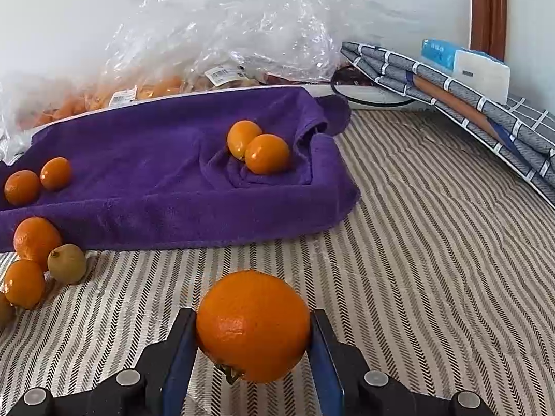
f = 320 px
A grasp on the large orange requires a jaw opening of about 0.041 metres.
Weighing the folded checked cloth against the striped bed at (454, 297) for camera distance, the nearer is the striped bed.
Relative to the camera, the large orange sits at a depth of 0.101 metres.
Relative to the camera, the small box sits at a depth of 0.282 metres.
